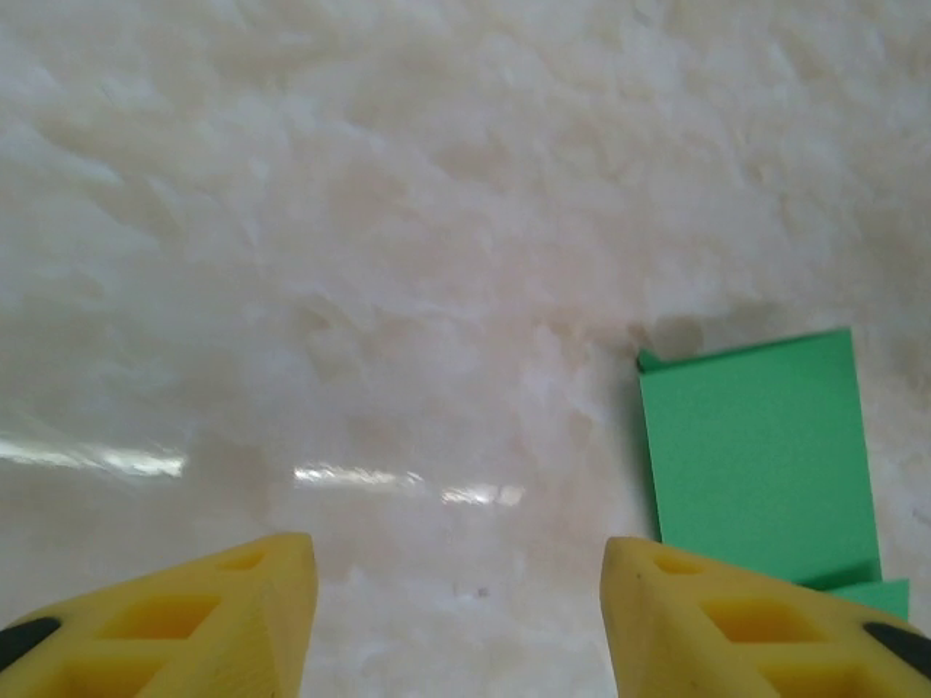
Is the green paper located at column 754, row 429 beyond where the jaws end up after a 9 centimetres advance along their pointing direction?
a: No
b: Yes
b

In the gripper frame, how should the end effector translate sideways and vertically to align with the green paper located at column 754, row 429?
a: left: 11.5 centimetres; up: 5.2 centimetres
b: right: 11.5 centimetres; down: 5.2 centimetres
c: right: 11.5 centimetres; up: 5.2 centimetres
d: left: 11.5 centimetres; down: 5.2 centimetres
b

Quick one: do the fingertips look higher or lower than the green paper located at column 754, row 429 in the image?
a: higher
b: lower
b

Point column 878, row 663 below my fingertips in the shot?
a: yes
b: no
a

